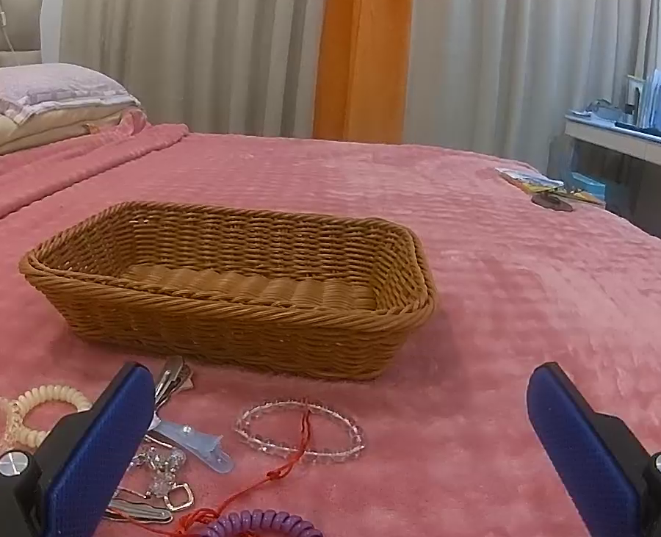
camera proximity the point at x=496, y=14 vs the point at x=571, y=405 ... The point at x=571, y=405.
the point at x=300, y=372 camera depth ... 28.6 centimeters.
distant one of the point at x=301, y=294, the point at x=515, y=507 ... The point at x=301, y=294.
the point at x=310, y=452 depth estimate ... 22.7 centimeters.
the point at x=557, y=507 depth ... 18.5 centimeters.
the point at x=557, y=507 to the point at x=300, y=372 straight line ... 17.5 centimeters.
